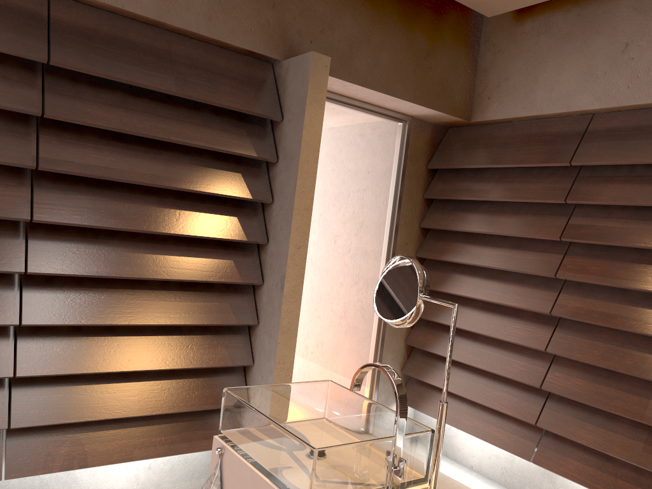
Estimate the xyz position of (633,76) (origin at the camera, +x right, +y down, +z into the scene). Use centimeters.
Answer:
(146, -80, 268)

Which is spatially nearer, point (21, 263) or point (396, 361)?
point (21, 263)

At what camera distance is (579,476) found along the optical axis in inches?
105

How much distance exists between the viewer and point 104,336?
7.46 ft

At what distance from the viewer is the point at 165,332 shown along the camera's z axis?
2.43 metres

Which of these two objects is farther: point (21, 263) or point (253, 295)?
point (253, 295)

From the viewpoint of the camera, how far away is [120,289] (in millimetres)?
2297

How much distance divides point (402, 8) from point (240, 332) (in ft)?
6.29

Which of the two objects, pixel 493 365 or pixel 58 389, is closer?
pixel 58 389

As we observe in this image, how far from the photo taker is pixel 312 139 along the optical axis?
249 cm

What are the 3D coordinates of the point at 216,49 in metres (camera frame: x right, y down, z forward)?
(-0.49, -0.87, 2.53)

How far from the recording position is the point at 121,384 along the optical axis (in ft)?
7.63

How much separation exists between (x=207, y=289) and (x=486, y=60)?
7.09 feet

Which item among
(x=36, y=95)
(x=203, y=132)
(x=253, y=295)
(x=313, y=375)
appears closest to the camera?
(x=36, y=95)

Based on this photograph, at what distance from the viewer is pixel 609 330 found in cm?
268

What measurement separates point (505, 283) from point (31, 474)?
242 centimetres

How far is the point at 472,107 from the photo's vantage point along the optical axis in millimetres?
3447

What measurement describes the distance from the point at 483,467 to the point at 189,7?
2884mm

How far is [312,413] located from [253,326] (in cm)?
111

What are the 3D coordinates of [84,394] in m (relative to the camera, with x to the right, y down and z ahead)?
(-0.95, 0.59, 2.23)

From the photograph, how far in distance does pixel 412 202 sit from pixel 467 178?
37 centimetres

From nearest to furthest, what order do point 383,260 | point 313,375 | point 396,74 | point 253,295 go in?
point 253,295
point 396,74
point 313,375
point 383,260

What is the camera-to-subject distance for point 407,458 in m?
1.25
